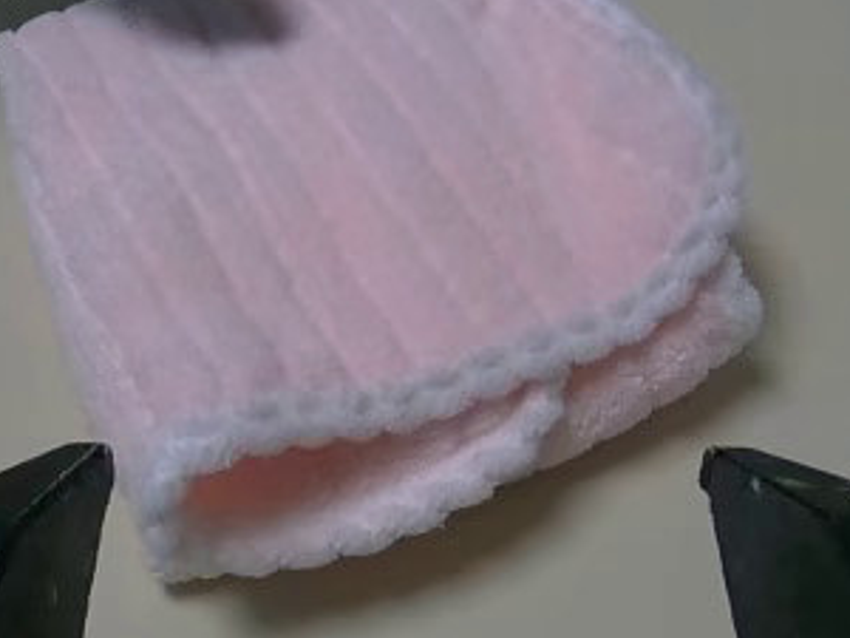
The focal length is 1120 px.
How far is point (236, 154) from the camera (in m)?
0.239
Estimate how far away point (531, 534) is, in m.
0.204
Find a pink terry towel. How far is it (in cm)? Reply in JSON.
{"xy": [386, 208], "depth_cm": 22.7}
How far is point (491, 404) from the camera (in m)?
0.204
